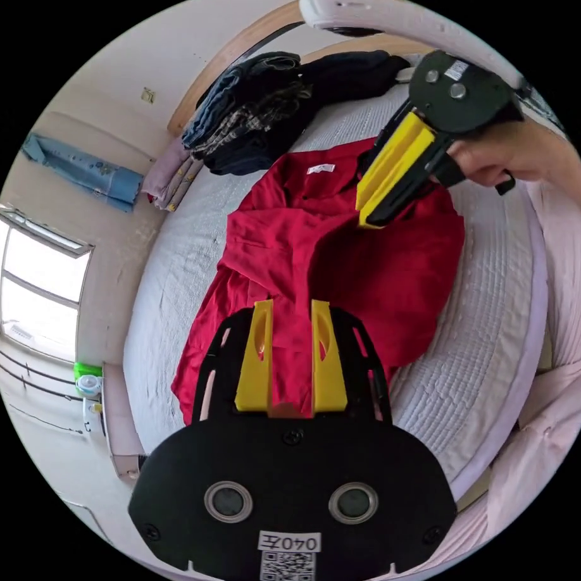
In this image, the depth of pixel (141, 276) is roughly 169.5 centimetres.
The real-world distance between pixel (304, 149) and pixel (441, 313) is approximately 56.2 centimetres.
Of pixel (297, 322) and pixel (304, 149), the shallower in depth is pixel (297, 322).
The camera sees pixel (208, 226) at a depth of 69.3 centimetres.
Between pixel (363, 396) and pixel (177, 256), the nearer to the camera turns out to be pixel (363, 396).
